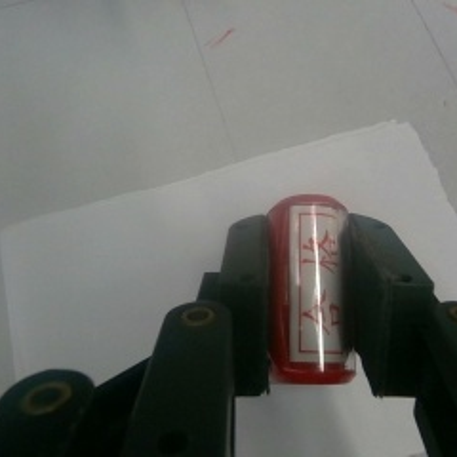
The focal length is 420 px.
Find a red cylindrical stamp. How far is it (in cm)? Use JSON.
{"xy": [311, 347], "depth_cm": 8.4}
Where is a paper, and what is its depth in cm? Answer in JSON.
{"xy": [109, 259], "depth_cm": 13.4}
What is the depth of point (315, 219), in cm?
9.3
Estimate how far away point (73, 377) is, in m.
0.060
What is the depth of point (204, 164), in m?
0.147
